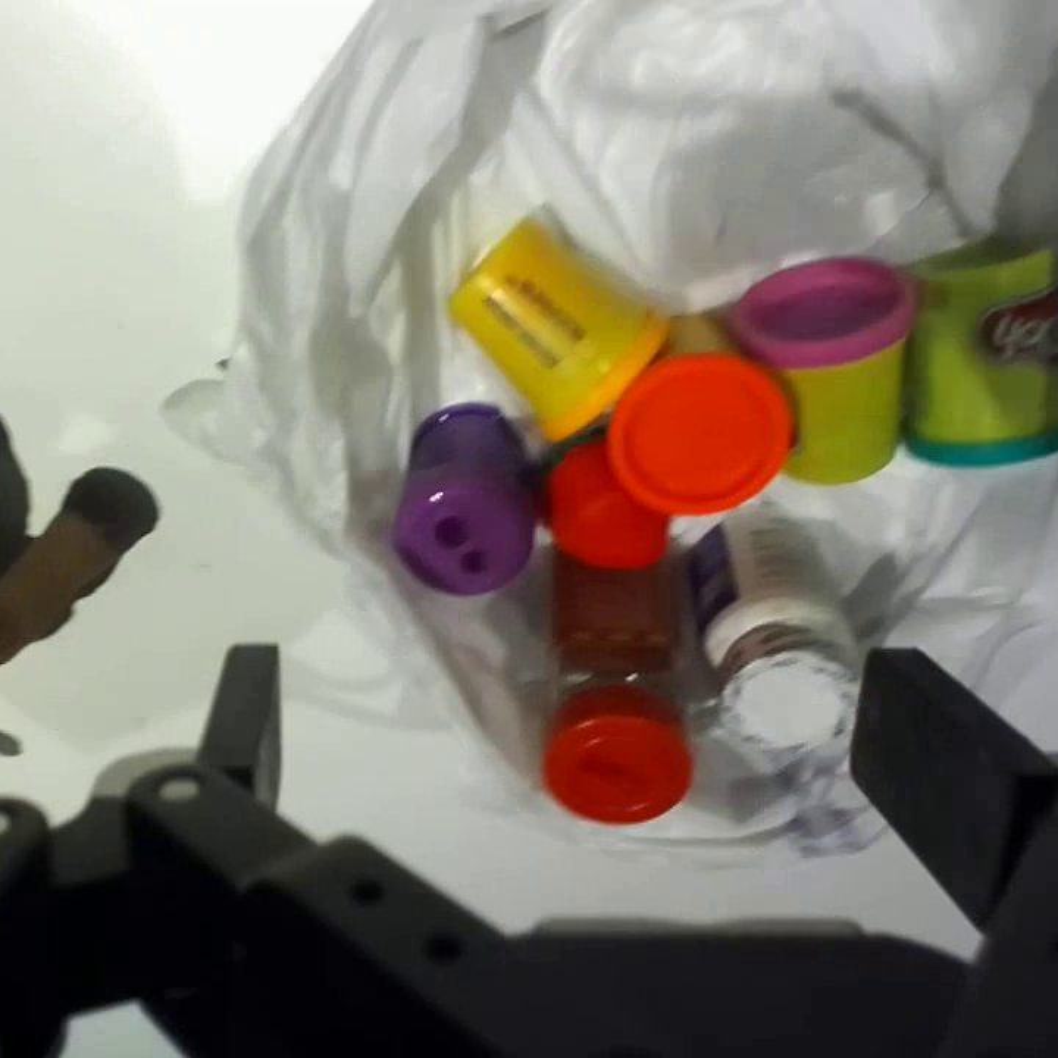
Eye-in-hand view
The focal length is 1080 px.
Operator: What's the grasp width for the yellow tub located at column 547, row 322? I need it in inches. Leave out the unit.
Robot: 2.3
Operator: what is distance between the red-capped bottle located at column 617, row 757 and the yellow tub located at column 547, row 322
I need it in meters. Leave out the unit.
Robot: 0.130
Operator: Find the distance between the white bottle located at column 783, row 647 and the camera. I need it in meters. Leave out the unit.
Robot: 0.321
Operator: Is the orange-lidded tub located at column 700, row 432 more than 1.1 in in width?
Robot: Yep.
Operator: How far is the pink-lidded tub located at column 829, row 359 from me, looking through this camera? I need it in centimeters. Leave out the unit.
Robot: 30.6
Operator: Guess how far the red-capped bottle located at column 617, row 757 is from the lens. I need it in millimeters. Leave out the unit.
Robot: 315
